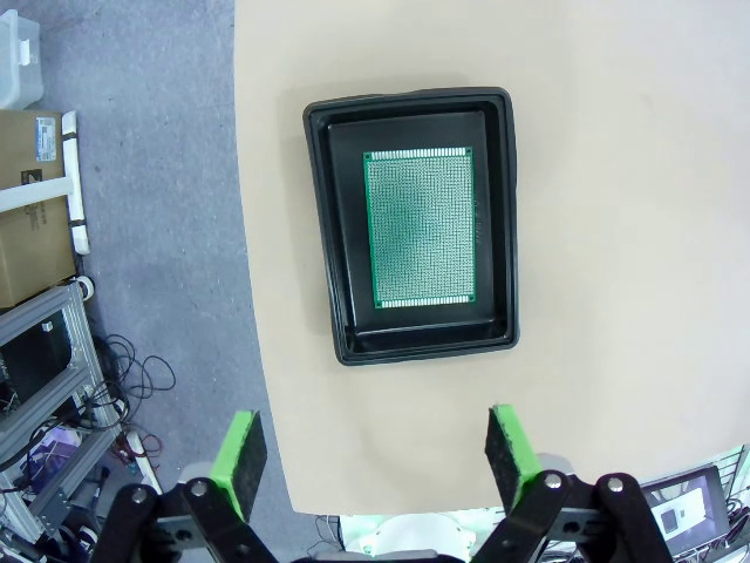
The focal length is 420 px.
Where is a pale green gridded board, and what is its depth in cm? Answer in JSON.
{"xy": [420, 188], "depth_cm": 30.1}
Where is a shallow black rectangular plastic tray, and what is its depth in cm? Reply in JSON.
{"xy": [347, 128], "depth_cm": 28.9}
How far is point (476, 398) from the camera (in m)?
0.360
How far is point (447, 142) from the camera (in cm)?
29.0
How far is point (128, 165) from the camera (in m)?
1.136
